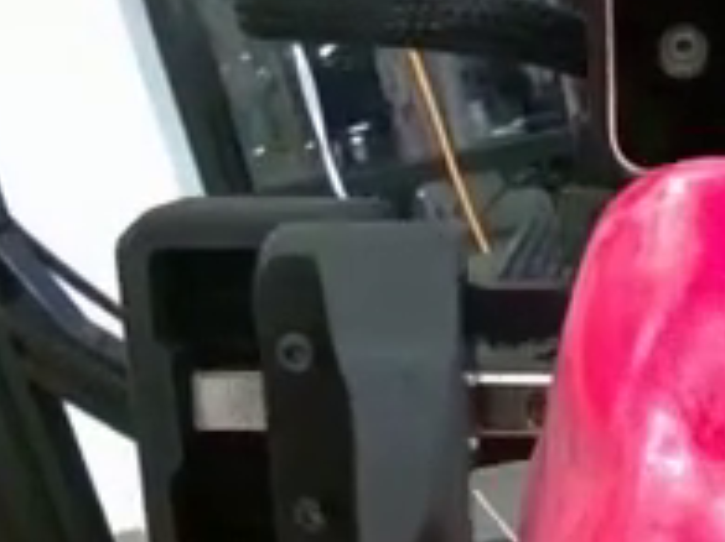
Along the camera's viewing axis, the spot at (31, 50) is 129.0 inches out.
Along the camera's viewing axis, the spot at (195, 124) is 145.7 inches out.
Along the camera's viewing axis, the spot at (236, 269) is 7.8 inches out.
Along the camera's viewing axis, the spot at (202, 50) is 144.3 inches out.
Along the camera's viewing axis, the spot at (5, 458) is 20.0 inches out.
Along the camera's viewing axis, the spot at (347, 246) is 6.7 inches out.
